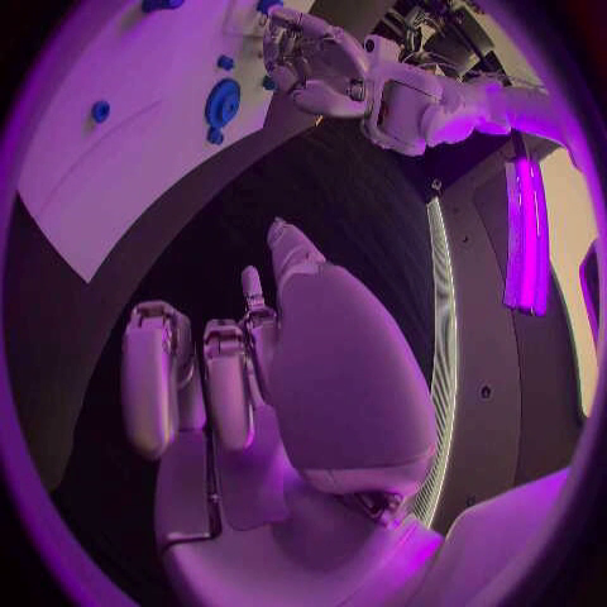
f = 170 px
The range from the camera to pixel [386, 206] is 4.6 ft.
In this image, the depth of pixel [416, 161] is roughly 7.2 ft.
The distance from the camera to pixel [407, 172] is 6.7 ft.
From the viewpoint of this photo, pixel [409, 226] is 4.9 ft away.
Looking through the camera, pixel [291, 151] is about 3.6 ft away.
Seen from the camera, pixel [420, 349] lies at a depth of 3.6 ft.
